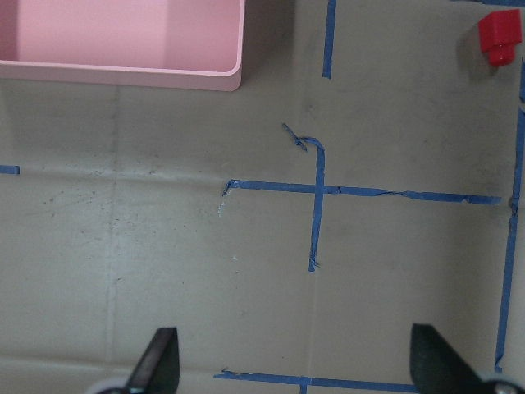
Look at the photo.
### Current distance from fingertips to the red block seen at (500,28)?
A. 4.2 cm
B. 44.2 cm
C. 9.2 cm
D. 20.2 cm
B

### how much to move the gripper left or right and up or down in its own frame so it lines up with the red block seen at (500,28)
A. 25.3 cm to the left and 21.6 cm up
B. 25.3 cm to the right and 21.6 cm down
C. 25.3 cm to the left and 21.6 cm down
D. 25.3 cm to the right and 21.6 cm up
D

